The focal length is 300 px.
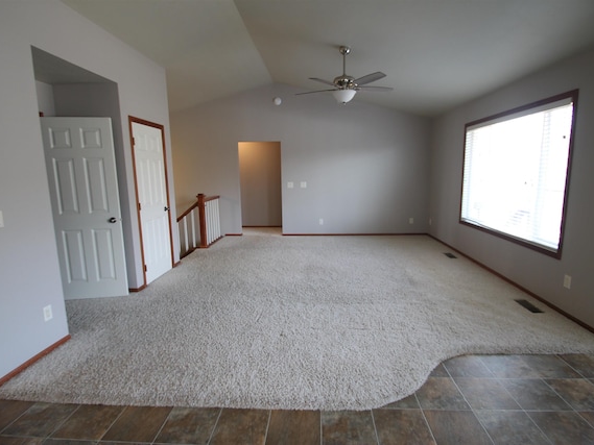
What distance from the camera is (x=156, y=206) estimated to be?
13.6 ft

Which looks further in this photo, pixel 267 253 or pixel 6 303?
pixel 267 253

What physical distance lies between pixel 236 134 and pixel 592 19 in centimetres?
557

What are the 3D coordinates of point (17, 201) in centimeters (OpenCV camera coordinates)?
(-200, -15, 222)

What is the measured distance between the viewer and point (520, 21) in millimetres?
2406

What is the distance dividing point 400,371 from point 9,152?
3162 millimetres

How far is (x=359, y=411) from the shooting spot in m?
1.83

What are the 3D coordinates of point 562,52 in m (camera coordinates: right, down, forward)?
(2.46, -1.58, 2.73)

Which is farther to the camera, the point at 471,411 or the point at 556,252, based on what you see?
the point at 556,252

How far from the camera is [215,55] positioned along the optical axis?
14.7 feet

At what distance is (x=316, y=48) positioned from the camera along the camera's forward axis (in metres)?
4.00

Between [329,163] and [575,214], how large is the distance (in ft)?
14.4

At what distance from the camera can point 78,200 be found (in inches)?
133

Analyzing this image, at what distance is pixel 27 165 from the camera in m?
2.30

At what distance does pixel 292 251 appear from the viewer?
546 cm

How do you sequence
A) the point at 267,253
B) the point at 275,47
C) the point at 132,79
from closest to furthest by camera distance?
the point at 132,79 < the point at 275,47 < the point at 267,253

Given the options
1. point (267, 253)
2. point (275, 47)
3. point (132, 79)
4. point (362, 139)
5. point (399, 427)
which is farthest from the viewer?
point (362, 139)

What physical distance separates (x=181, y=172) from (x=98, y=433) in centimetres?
568

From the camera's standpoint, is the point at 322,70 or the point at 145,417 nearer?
the point at 145,417

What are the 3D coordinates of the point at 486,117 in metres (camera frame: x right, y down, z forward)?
(2.71, -1.50, 4.23)

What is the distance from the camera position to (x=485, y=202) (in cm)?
439

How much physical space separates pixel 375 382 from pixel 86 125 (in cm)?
368

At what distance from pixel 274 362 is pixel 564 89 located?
372 centimetres
